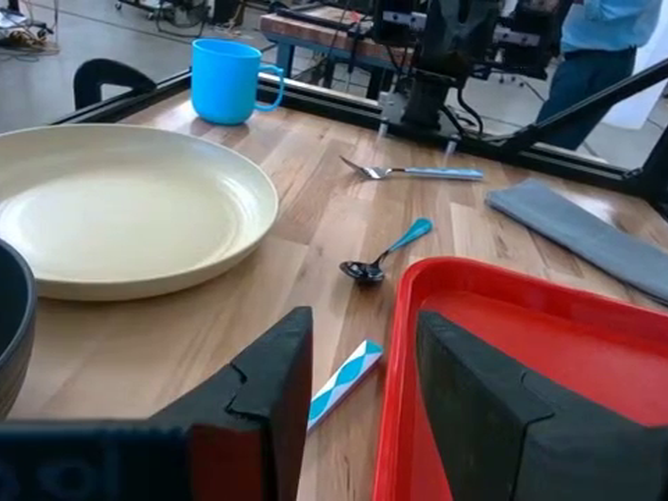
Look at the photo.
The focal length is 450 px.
Operator: In the actual world, the surface at (88, 326) is how far from the surface at (628, 189)? Round it.
Robot: 74 centimeters
Operator: I need to know which of the surface at (112, 152) and the surface at (628, 189) is farther from the camera.
Robot: the surface at (628, 189)
Operator: How far does the camera sit from the surface at (183, 324)? Round it.
Robot: 29 centimeters
Operator: What's the spatial distance between the surface at (472, 284) and the surface at (183, 324)? Round it.
Robot: 23 centimeters
